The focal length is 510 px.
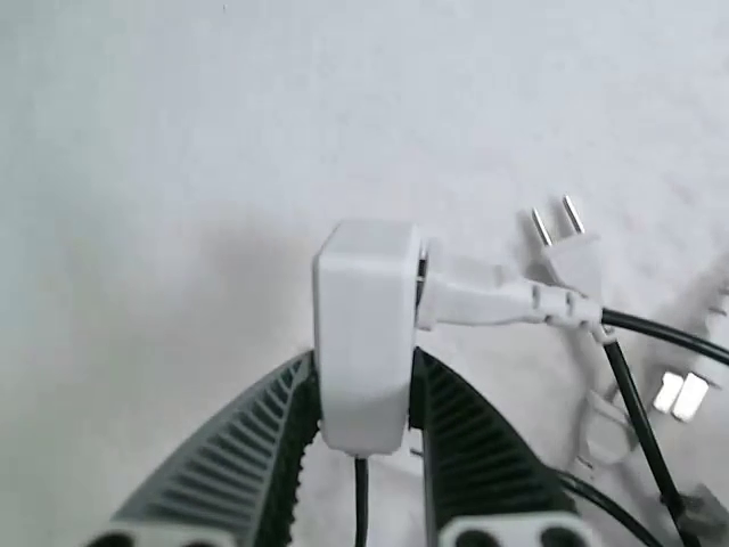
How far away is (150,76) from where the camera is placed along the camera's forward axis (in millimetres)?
226

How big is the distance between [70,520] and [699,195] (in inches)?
11.57

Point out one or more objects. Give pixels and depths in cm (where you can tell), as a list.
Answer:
- white outlet socket block (365, 296): 10.5 cm
- loose round two-prong plug (566, 250): 18.7 cm
- white plug (484, 299)

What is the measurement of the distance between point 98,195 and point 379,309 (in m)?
0.178

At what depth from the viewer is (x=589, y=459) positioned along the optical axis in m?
0.196

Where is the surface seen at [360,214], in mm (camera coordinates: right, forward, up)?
(-2, 210, 24)

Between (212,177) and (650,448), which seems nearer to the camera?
(650,448)

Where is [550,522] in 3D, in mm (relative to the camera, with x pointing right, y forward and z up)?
(28, 77, -37)

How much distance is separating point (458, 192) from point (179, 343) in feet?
0.440

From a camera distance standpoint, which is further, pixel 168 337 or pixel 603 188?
pixel 168 337

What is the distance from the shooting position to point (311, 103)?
214 mm

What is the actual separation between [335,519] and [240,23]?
0.210 m

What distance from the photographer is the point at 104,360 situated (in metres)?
0.228

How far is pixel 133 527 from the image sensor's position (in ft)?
0.243

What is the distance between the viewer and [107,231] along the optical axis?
0.228 m

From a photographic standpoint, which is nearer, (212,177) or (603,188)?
(603,188)

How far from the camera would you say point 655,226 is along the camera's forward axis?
193 mm

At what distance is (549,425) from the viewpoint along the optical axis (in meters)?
0.197
